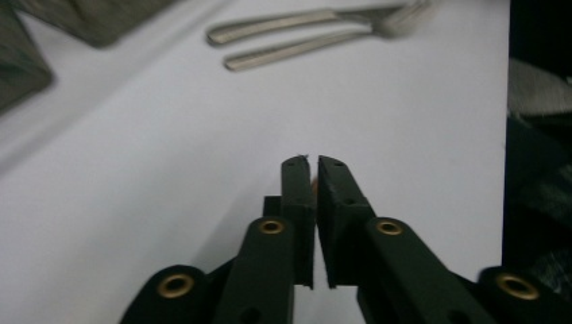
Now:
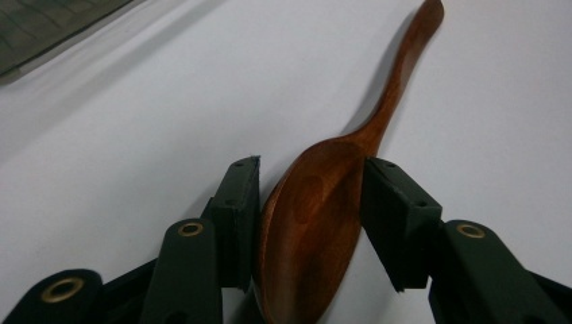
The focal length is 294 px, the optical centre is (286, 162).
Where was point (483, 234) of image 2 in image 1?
on the gripper
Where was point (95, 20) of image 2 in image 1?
out of view
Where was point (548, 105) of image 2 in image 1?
hidden
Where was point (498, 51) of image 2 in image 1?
hidden
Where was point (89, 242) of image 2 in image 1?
out of view
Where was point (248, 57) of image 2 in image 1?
[53, 224]
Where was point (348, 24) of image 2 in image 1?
[184, 164]
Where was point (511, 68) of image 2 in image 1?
hidden
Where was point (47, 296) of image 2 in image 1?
on the gripper
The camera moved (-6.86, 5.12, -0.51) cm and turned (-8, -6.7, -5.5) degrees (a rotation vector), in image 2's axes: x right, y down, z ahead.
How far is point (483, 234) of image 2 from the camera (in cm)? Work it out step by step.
In image 1: it moves with the camera, so can't triangulate
Depth ≈ 6.5 cm
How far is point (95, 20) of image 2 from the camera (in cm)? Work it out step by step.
In image 1: out of view, so can't triangulate
Depth ≈ 14.0 cm
